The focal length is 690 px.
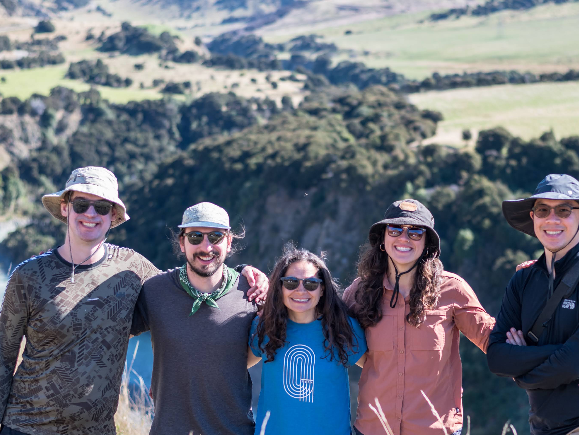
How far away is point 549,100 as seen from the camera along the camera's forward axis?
3908cm

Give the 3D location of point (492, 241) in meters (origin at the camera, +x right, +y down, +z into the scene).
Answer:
(7.56, 0.91, 25.34)

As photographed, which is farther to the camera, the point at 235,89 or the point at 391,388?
the point at 235,89

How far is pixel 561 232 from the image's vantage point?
3.52 meters

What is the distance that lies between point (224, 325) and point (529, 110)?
3686 cm

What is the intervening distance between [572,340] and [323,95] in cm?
5953

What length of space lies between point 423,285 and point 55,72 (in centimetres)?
7831

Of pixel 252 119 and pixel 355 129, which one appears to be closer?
pixel 355 129

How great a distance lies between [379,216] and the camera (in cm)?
3062

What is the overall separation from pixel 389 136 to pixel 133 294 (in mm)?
33190

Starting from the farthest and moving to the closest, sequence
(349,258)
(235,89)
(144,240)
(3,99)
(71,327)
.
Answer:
(235,89), (3,99), (144,240), (349,258), (71,327)

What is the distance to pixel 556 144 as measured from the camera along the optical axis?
28.1 meters

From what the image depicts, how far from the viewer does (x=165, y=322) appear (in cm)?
338

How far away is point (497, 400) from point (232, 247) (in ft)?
60.8

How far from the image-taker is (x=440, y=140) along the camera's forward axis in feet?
113

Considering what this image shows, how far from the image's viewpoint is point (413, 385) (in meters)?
3.56

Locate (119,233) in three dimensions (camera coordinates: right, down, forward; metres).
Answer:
(-9.92, 0.89, 41.90)

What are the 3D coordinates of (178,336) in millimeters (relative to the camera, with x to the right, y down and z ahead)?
(-518, 562, 3359)

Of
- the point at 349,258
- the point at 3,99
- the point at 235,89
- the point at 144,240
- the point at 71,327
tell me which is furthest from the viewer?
the point at 235,89

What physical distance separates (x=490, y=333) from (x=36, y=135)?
2485 inches

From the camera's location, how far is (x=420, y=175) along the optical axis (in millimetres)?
30493

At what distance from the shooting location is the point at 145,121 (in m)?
67.1

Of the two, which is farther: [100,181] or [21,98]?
[21,98]
